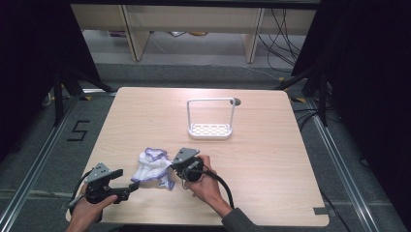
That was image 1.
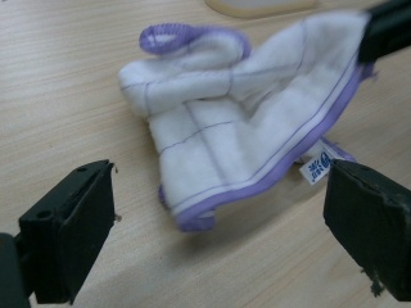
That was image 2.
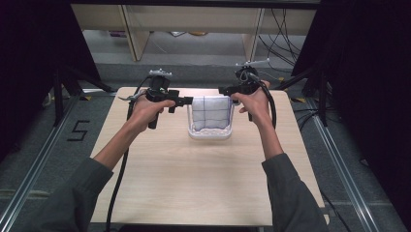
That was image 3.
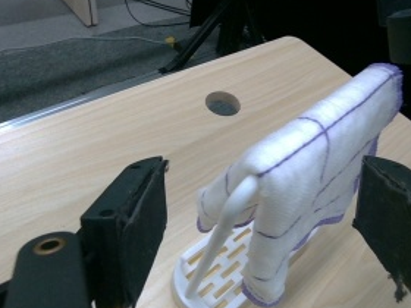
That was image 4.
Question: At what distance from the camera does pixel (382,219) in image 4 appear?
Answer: 8.0 cm

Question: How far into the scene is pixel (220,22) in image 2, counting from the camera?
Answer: 29.4 cm

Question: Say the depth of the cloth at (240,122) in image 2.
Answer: 15.0 cm

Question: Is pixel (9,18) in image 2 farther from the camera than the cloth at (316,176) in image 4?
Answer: Yes

